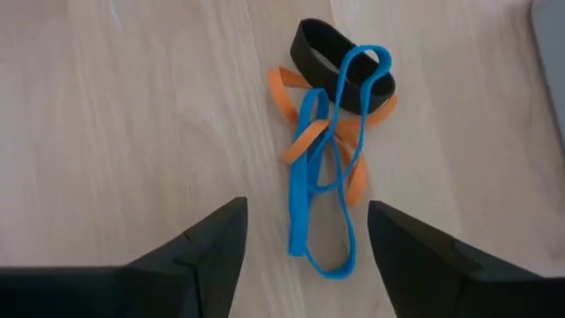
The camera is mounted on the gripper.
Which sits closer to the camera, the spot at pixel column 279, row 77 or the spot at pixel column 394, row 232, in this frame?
the spot at pixel column 394, row 232
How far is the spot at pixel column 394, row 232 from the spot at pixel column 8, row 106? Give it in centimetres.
18.5 centimeters
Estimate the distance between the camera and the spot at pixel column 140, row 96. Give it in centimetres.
14.8 centimeters
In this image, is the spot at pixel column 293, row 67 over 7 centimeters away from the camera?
yes
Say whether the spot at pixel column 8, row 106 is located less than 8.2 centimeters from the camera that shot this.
no
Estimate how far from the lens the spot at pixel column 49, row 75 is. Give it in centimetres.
14.4 centimeters
